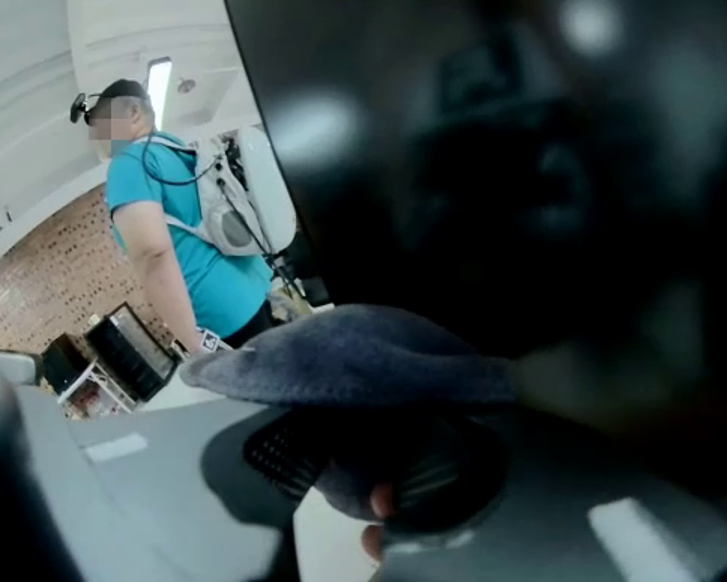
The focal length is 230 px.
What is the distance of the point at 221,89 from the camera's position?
1.949 metres

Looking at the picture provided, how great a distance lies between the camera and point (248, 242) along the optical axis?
24.99 inches

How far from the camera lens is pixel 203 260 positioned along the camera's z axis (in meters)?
0.609

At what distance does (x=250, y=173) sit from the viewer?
0.564 metres

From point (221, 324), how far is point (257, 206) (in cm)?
40.3

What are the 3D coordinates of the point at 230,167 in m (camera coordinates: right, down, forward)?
(-0.405, -0.368, 0.565)

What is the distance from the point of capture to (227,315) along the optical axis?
0.683 metres

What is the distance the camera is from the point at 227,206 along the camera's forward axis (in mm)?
576

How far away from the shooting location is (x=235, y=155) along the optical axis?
1.844ft

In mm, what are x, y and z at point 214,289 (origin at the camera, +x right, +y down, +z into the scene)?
(-474, 2, 640)

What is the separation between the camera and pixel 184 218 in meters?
0.543

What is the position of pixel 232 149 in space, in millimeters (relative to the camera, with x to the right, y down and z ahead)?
(-410, -433, 562)

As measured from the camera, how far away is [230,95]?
6.986ft
